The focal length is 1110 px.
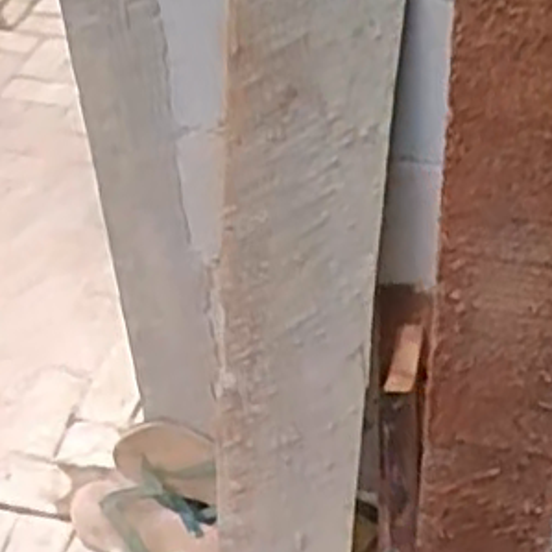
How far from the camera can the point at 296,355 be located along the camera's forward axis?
4.132ft

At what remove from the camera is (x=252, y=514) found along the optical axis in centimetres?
136.9

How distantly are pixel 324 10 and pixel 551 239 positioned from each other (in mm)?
884

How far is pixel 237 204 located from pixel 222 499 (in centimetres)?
40.4

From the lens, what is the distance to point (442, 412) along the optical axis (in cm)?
27.2

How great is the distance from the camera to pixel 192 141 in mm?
1290

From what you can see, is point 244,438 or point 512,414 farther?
point 244,438

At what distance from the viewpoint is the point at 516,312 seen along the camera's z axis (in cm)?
24.4

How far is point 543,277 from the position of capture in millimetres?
236

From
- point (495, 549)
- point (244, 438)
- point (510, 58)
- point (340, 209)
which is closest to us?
point (510, 58)

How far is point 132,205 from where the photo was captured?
4.629 ft

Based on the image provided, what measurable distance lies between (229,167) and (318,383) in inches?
10.82

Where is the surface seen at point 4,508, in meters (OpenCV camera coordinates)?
(-0.476, 0.409, 1.948)

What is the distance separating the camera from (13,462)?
200.2cm

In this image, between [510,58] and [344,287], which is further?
[344,287]

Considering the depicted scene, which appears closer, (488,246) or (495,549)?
(488,246)

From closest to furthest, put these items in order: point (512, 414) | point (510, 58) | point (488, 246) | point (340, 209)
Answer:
1. point (510, 58)
2. point (488, 246)
3. point (512, 414)
4. point (340, 209)

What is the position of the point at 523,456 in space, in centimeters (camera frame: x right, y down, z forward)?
(6.2, 4.5, 27.4)

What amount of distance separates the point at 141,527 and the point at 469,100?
4.742 ft

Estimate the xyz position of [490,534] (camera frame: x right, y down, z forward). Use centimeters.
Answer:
(5.8, 7.0, 29.6)

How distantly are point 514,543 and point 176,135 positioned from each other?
1.043m

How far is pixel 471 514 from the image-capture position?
293mm

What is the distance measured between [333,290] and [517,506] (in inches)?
36.65
